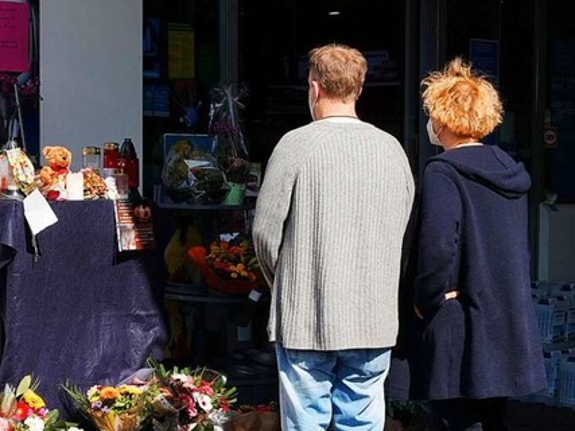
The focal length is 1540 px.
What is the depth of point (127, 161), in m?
7.943
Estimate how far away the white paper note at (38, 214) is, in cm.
729.7
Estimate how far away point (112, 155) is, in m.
7.895
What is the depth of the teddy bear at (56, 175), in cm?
756.2
